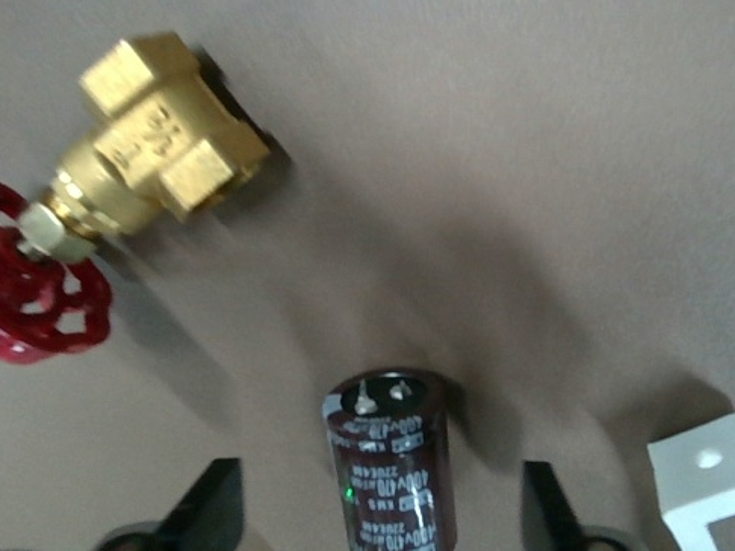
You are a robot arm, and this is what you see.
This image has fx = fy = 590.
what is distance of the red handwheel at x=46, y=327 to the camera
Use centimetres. 13.7cm
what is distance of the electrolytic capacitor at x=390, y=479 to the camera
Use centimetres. 13.7cm
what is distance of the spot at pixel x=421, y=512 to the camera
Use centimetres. 13.9cm
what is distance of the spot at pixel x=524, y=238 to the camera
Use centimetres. 13.7cm
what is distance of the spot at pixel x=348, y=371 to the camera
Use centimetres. 16.1cm
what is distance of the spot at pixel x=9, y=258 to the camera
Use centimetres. 13.7cm
